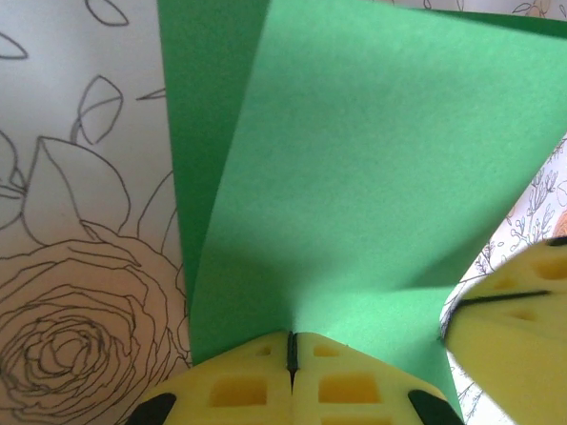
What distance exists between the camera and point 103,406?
0.068m

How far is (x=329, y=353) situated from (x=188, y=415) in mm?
32

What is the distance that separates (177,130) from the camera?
66mm

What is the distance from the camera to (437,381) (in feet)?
0.471

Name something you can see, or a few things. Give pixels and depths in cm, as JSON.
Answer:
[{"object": "paper", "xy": [375, 176], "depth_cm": 9.4}]

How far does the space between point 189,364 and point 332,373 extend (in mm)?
30

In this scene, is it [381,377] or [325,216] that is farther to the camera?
[325,216]

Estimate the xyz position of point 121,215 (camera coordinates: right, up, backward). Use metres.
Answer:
(-0.027, -0.001, -0.063)

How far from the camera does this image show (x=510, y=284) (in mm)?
92

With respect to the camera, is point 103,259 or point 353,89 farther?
point 353,89

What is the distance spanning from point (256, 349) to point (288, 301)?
0.014 meters

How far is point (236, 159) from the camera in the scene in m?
0.074

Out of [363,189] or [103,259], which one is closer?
[103,259]

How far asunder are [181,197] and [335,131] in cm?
3.8

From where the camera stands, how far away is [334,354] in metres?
0.077

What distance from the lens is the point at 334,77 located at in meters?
0.080

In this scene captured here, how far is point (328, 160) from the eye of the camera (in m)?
0.085

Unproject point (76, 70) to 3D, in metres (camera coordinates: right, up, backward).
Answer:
(-0.031, 0.021, -0.054)
